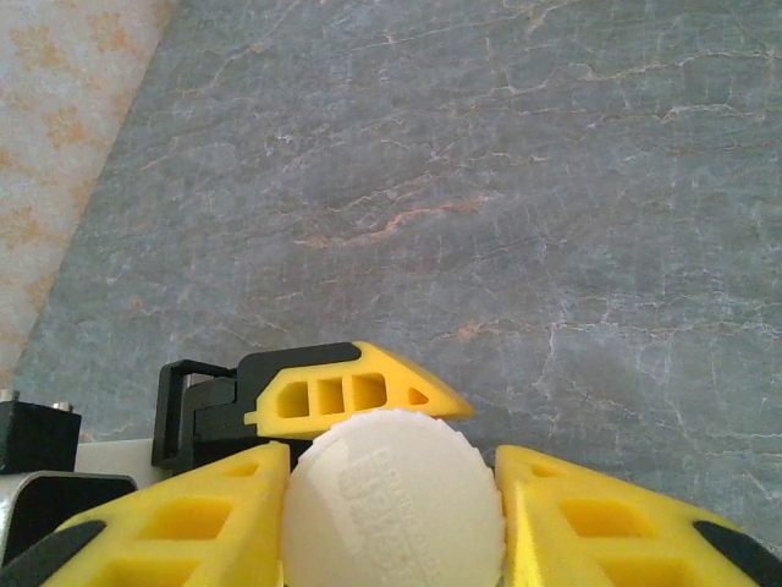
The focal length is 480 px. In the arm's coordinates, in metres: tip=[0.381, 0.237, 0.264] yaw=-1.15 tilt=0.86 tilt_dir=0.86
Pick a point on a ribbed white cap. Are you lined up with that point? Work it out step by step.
Ribbed white cap: pixel (397, 489)
Going straight down, the gripper lands at: (397, 469)
Error right in the image ≈ 0.004 m
Error up in the image ≈ -0.003 m
Image right, in the arm's axes = (cos(yaw), sin(yaw)) = (cos(-1.15), sin(-1.15)) = (0.408, -0.913)
Image up, in the arm's axes = (-sin(yaw), cos(yaw)) = (0.913, 0.408)
Move = error right × image right + error up × image up = 0.004 × (0.408, -0.913) + (-0.003) × (0.913, 0.408) = (-0.001, -0.005) m
Target = tip + move = (0.381, 0.237) + (-0.001, -0.005) = (0.380, 0.232) m
Distance to move = √((-0.001)² + (-0.005)²) = 0.005 m
Lined up (within 0.02 m)? 0.005 < 0.02, so yes
